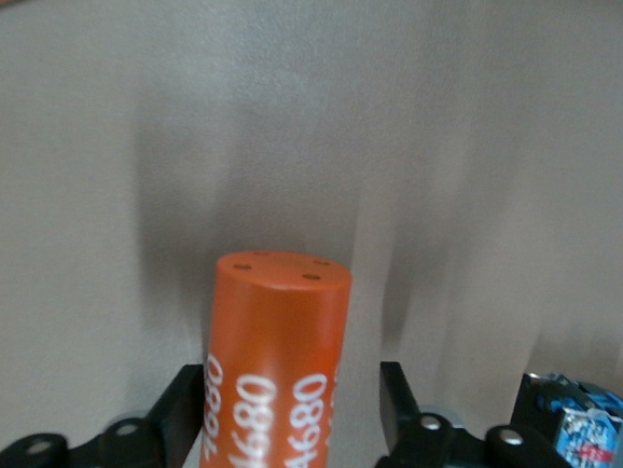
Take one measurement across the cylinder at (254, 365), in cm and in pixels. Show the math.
Actual size ~ 4.0 cm
Endpoints: (206, 360), (336, 375)
Apparent size = sqrt((336 - 206)**2 + (375 - 360)**2) = 131 px
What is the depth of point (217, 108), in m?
0.15
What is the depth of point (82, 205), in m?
0.15
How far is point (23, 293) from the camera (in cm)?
15.4
